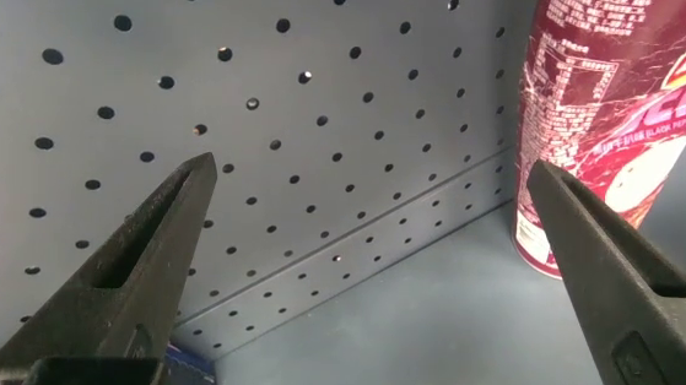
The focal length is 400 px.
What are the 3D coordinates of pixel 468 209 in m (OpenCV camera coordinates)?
(0.090, 0.012, 0.289)

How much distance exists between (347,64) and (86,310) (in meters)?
0.139

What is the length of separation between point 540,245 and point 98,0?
247 mm

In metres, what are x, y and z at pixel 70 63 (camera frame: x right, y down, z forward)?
(-0.091, -0.043, 0.132)

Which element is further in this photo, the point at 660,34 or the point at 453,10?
the point at 453,10

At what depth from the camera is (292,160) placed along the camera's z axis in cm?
19.9

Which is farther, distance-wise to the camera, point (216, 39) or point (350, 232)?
point (350, 232)

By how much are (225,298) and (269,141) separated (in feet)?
0.368

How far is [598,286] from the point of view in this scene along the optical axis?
0.307ft

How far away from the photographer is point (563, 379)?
0.221m

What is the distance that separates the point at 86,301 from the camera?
7.4cm

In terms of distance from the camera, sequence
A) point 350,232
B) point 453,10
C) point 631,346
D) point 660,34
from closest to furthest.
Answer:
point 631,346, point 660,34, point 453,10, point 350,232

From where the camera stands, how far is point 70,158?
6.03 inches

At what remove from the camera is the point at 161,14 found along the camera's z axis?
0.440 ft

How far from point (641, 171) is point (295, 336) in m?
0.224

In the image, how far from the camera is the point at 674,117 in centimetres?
17.3

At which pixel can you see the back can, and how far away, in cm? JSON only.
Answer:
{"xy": [611, 103], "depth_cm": 15.4}

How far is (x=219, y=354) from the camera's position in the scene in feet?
0.915
